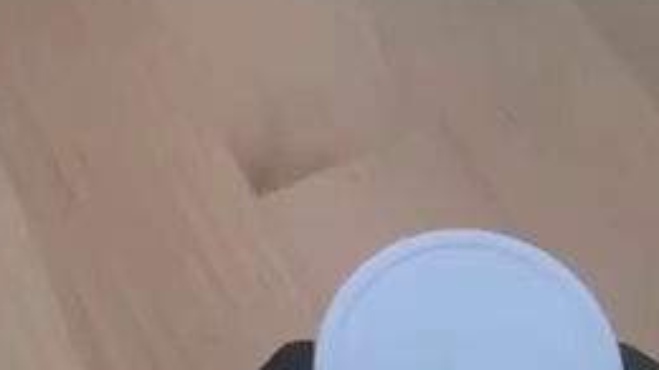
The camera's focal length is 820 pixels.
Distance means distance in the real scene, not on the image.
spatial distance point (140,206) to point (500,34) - 4 inches
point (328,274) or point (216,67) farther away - point (216,67)
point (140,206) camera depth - 7 inches
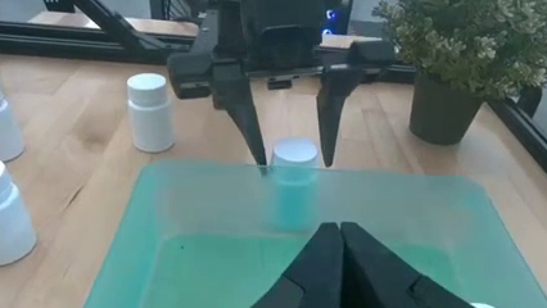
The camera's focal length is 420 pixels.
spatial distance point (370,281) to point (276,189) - 10 inches
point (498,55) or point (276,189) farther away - point (498,55)
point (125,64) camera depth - 24 inches
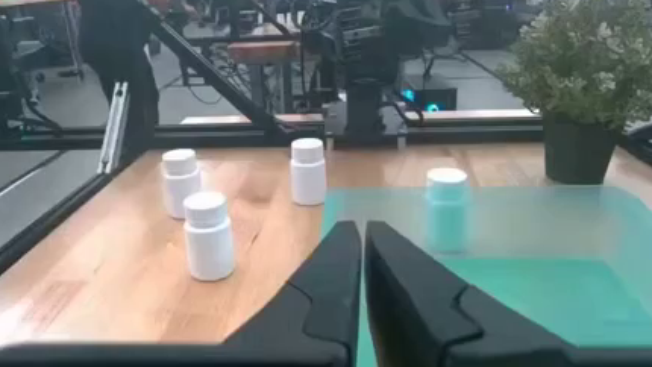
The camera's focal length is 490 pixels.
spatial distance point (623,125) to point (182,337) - 19 inches
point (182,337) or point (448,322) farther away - point (182,337)
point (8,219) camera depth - 24 inches
